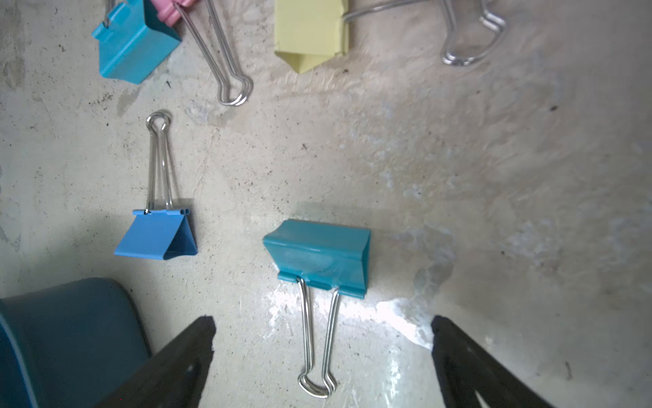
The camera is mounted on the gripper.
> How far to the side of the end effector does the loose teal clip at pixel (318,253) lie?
0.3 cm to the left.
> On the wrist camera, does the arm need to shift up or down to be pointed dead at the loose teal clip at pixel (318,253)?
Up.
